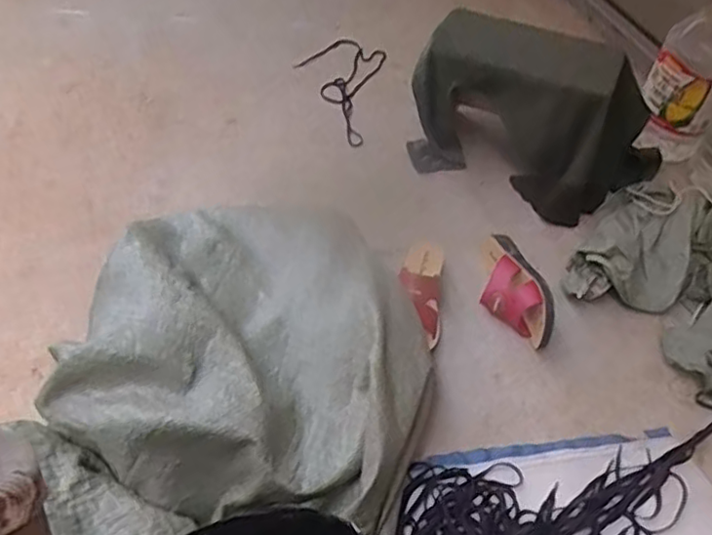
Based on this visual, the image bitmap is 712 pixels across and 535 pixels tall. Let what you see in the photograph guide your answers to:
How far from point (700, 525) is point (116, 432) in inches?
29.27

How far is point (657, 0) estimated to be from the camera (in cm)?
173.5

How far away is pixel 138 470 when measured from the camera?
2.369 feet

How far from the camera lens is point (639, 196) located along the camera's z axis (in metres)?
1.139

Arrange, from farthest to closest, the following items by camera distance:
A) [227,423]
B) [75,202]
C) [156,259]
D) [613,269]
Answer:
[75,202] → [613,269] → [156,259] → [227,423]

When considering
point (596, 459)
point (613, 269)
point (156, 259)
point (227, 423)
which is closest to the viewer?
point (227, 423)

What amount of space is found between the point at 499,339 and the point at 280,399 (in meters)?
0.410

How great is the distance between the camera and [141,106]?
1.367 metres

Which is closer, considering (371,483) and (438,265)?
(371,483)

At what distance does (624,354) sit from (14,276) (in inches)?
40.24

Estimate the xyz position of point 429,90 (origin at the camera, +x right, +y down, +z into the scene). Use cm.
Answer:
(14.5, -34.9, 122.0)

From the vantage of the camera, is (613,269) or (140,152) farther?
(140,152)

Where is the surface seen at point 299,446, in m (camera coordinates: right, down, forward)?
(-0.068, 0.218, 0.756)

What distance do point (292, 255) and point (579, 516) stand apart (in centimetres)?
52.0

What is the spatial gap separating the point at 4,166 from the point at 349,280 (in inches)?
31.65

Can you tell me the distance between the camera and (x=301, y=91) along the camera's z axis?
143.0cm

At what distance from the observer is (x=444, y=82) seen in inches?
47.06

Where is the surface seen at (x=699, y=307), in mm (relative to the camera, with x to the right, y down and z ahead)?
(582, 67, 1049)

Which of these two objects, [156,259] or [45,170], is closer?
[156,259]

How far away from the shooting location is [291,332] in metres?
0.819

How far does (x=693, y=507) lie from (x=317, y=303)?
57.2 cm

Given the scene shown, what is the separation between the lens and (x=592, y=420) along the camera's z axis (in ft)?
3.003

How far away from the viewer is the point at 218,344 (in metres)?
0.744
